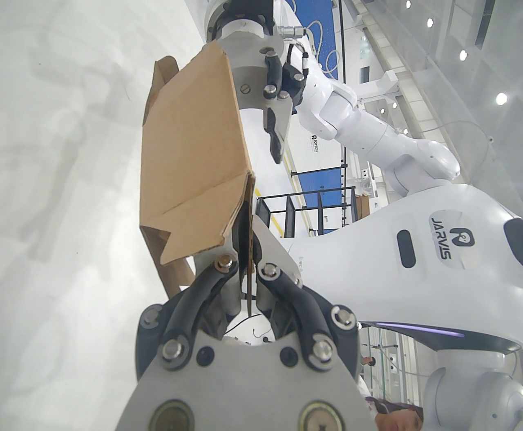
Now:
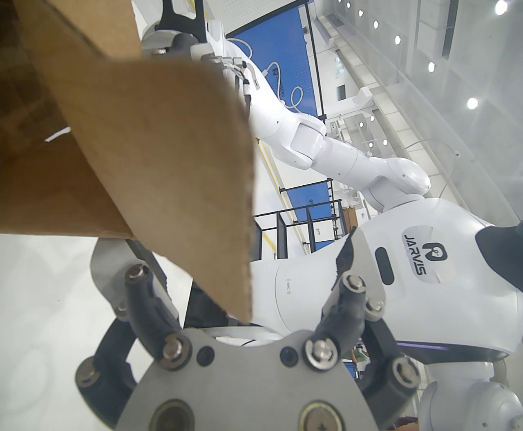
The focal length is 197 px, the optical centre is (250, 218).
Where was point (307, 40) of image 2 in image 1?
[335, 14]
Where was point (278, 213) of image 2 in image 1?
[288, 196]
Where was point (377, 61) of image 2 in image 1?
[406, 43]
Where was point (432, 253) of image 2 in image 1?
[459, 238]
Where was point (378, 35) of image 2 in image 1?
[409, 15]
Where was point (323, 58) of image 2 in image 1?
[349, 36]
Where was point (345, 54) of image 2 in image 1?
[372, 34]
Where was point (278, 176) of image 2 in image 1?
[291, 159]
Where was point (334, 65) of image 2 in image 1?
[360, 44]
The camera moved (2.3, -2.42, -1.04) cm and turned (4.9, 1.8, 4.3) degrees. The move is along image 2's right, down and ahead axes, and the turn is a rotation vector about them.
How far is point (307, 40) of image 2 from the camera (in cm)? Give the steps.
In image 1: (335, 14)
Lens distortion: too large to triangulate
Depth ≈ 223.3 cm
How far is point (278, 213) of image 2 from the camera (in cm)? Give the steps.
In image 1: (288, 196)
Lens distortion: small
Without the rotation = (288, 196) rotated by (-4.9, -1.8, -4.3) degrees = (280, 210)
Disparity in y = 210 - 213 = -3 px, too small to triangulate
Depth ≈ 225.8 cm
